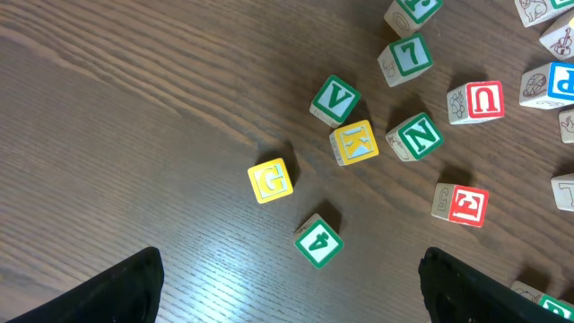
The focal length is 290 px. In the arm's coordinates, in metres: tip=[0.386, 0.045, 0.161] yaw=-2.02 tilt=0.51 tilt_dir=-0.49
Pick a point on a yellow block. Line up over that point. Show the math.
Yellow block: at (270, 179)
Where the gripper would land: (283, 210)
Offset right in the picture ≈ -0.011 m
Offset up in the picture ≈ 0.027 m
Picture right, in the arm's axes = (cos(yaw), sin(yaw)) = (cos(-2.02), sin(-2.02)) = (-0.434, -0.901)
Picture up, in the arm's axes = (-sin(yaw), cos(yaw)) = (0.901, -0.434)
Move = offset right × picture right + offset up × picture up = -0.011 × (-0.434, -0.901) + 0.027 × (0.901, -0.434) = (0.029, -0.002) m
New position = tip + move = (0.386, 0.045) + (0.029, -0.002) = (0.415, 0.043) m
Length of the move = √(0.029² + (-0.002)²) = 0.029 m
Lined up already (within 0.02 m)? 0.029 ≥ 0.02, so no
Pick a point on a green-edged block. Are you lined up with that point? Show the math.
Green-edged block: at (319, 243)
Where the gripper would land: (283, 210)
Offset right in the picture ≈ 0.029 m
Offset up in the picture ≈ -0.024 m
Picture right, in the arm's axes = (cos(yaw), sin(yaw)) = (cos(-2.02), sin(-2.02)) = (-0.434, -0.901)
Picture up, in the arm's axes = (-sin(yaw), cos(yaw)) = (0.901, -0.434)
Move = offset right × picture right + offset up × picture up = 0.029 × (-0.434, -0.901) + (-0.024) × (0.901, -0.434) = (-0.034, -0.016) m
New position = tip + move = (0.386, 0.045) + (-0.034, -0.016) = (0.352, 0.029) m
Length of the move = √((-0.034)² + (-0.016)²) = 0.038 m
Lined up (within 0.02 m)? 0.038 ≥ 0.02, so no
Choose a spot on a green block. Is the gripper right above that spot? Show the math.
Green block: at (419, 134)
Where the gripper would land: (283, 210)
Offset right in the picture ≈ 0.109 m
Offset up in the picture ≈ 0.065 m
Picture right, in the arm's axes = (cos(yaw), sin(yaw)) = (cos(-2.02), sin(-2.02)) = (-0.434, -0.901)
Picture up, in the arm's axes = (-sin(yaw), cos(yaw)) = (0.901, -0.434)
Move = offset right × picture right + offset up × picture up = 0.109 × (-0.434, -0.901) + 0.065 × (0.901, -0.434) = (0.011, -0.126) m
New position = tip + move = (0.386, 0.045) + (0.011, -0.126) = (0.397, -0.081) m
Length of the move = √(0.011² + (-0.126)²) = 0.126 m
Lined up (within 0.02 m)? 0.126 ≥ 0.02, so no
